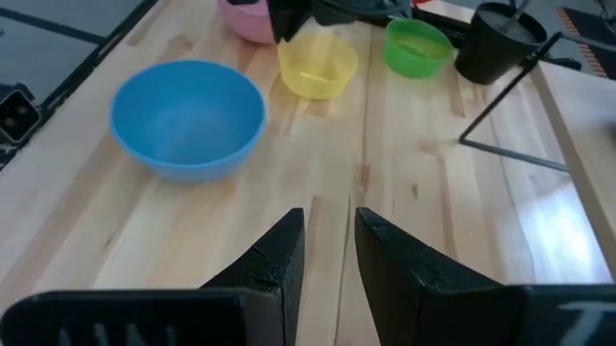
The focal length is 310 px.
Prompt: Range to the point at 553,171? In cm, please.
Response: 47.0 cm

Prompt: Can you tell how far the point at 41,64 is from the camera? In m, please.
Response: 1.496 m

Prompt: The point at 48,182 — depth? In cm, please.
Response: 32.0 cm

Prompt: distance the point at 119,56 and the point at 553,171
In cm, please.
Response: 65.9 cm

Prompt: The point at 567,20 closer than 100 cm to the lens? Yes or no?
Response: no

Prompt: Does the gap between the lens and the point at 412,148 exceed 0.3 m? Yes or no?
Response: yes

